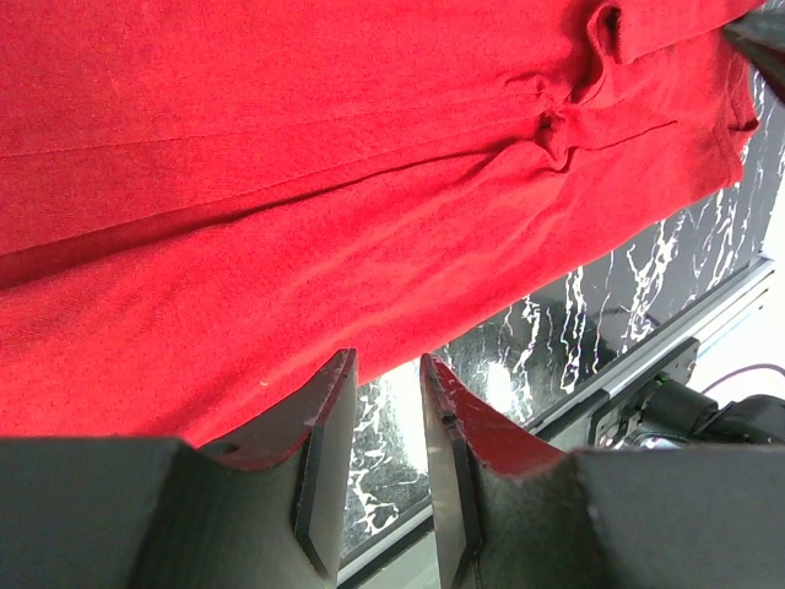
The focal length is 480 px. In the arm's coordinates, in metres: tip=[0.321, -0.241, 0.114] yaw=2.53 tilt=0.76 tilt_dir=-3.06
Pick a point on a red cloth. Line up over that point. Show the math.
Red cloth: pixel (249, 189)
Where the gripper would land: (268, 272)
Error right in the picture ~ -0.005 m
Error up in the picture ~ 0.038 m
Picture right, in the arm's axes = (cos(yaw), sin(yaw)) = (cos(2.53), sin(2.53)) = (-0.819, 0.574)
Picture up, in the arm's axes = (-sin(yaw), cos(yaw)) = (-0.574, -0.819)
Move = error right * picture right + error up * picture up = -0.005 * (-0.819, 0.574) + 0.038 * (-0.574, -0.819) = (-0.018, -0.034) m
New position = tip + move = (0.321, -0.241) + (-0.018, -0.034) = (0.303, -0.275) m
Distance to move = sqrt((-0.018)**2 + (-0.034)**2) = 0.038 m
Lined up to begin with (within 0.02 m)? 0.038 >= 0.02, so no
